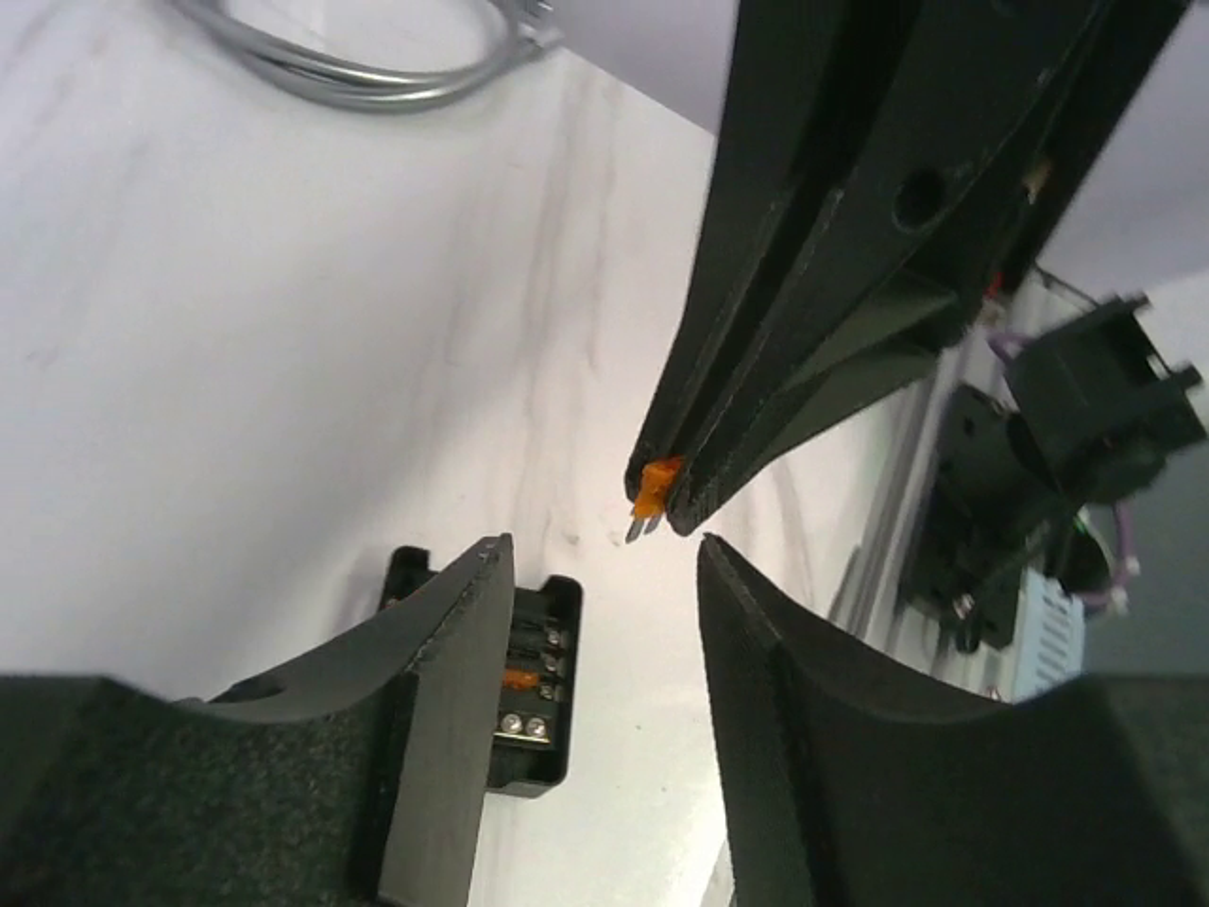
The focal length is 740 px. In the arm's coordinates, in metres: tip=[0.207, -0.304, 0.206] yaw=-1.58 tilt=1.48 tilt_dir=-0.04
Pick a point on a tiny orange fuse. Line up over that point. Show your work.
Tiny orange fuse: at (656, 473)
Where the gripper would land: (441, 755)
Error right in the picture ~ 0.016 m
Error up in the picture ~ 0.015 m
Picture right, in the arm's axes = (cos(yaw), sin(yaw)) = (cos(-1.58), sin(-1.58)) = (-0.009, -1.000)
Picture up, in the arm's axes = (-sin(yaw), cos(yaw)) = (1.000, -0.009)
Move = error right * picture right + error up * picture up = 0.016 * (-0.009, -1.000) + 0.015 * (1.000, -0.009) = (0.015, -0.016) m
Goal = tip + move = (0.207, -0.304) + (0.015, -0.016) = (0.222, -0.320) m
Length of the move = sqrt(0.015**2 + (-0.016)**2) = 0.022 m
Lined up before the move (within 0.02 m)? 0.022 >= 0.02, so no
